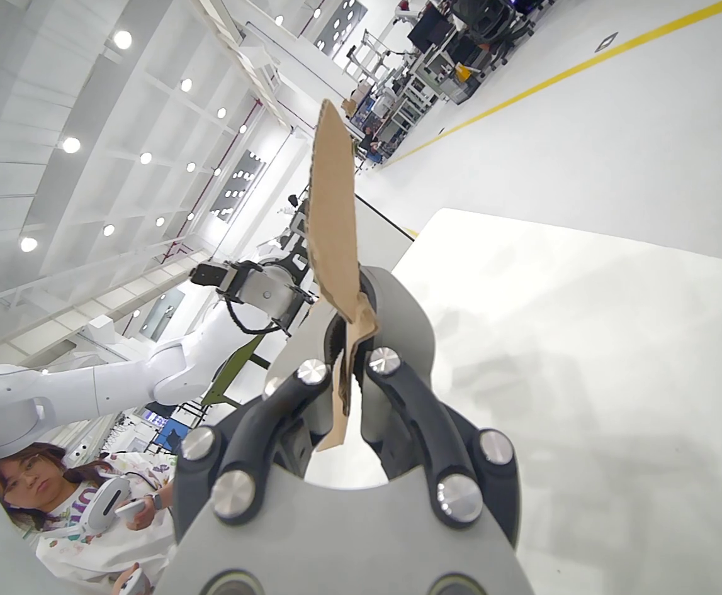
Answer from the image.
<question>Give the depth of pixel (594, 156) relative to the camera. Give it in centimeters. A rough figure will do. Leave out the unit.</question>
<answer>119</answer>
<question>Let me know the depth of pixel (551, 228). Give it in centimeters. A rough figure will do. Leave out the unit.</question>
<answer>33</answer>
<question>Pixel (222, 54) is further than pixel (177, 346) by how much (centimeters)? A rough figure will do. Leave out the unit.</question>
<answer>412</answer>
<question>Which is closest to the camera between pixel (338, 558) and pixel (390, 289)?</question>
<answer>pixel (338, 558)</answer>
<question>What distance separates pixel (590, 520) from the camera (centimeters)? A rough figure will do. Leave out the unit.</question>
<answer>17</answer>
